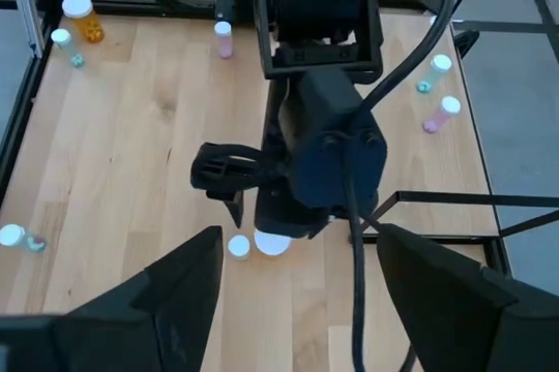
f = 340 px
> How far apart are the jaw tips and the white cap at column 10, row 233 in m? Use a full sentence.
Distance from the claw tips to the white cap at column 10, row 233 is estimated at 0.450 meters.
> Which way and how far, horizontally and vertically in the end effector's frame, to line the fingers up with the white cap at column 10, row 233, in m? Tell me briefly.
Move the gripper 0.333 meters left and 0.147 meters down.
